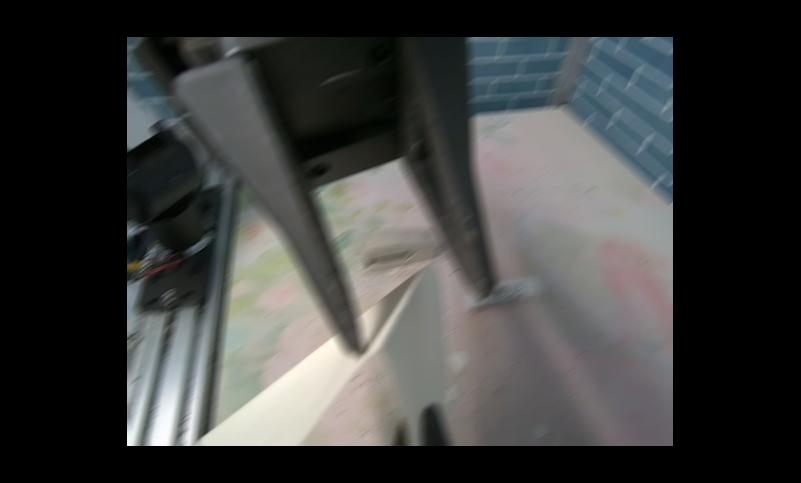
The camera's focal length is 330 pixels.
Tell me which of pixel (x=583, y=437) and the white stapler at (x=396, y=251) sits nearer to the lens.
pixel (x=583, y=437)

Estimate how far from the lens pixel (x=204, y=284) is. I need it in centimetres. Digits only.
41

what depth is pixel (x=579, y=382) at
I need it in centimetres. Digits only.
35

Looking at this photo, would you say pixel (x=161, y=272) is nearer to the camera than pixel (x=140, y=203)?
no

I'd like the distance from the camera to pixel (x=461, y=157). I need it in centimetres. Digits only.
9

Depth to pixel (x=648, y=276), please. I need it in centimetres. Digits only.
45

